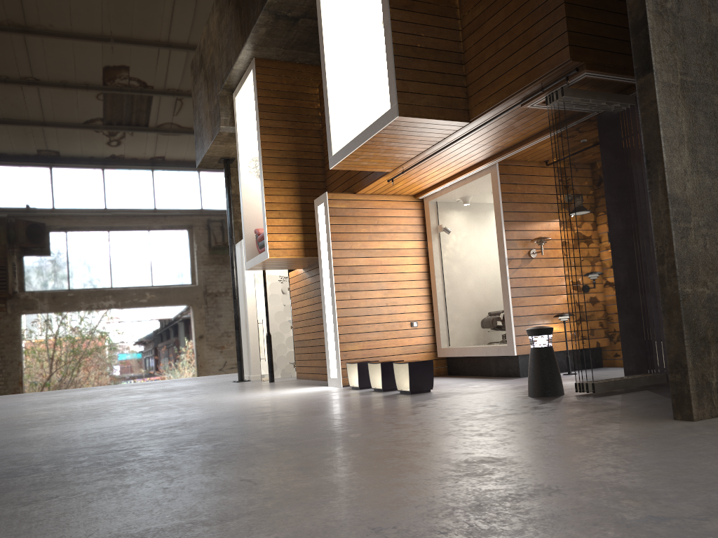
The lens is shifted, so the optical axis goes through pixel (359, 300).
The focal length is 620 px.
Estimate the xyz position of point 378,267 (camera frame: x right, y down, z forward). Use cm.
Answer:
(31, -52, 1007)

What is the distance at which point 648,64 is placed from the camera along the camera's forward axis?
418 centimetres

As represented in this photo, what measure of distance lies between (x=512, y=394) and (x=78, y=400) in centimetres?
876

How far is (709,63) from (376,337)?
6382 mm

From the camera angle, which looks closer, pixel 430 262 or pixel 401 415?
pixel 401 415

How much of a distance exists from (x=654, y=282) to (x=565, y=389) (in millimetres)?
1425

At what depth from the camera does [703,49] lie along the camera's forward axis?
4380mm

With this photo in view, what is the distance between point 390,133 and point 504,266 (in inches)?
103

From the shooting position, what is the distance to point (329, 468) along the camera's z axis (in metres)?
3.42

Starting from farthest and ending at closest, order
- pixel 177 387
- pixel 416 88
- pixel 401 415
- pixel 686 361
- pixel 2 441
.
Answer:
pixel 177 387, pixel 416 88, pixel 2 441, pixel 401 415, pixel 686 361

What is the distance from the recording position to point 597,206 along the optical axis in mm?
6080

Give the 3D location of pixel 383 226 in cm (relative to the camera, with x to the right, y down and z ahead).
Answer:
(40, -120, 1018)

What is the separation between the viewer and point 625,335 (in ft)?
19.9

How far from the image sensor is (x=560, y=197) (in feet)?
20.1

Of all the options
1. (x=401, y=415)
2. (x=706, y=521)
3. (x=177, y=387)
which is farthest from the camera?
(x=177, y=387)

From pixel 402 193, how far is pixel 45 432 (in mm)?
6328

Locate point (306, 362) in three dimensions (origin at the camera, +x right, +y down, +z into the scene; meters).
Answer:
(-1.07, 1.26, 12.52)

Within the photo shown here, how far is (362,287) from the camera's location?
9920 mm

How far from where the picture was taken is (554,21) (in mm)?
5773

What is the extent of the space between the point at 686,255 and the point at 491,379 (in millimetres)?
4942

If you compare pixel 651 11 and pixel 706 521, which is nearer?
pixel 706 521

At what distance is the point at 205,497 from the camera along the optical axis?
9.82 feet

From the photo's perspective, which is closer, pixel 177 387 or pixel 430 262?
pixel 430 262
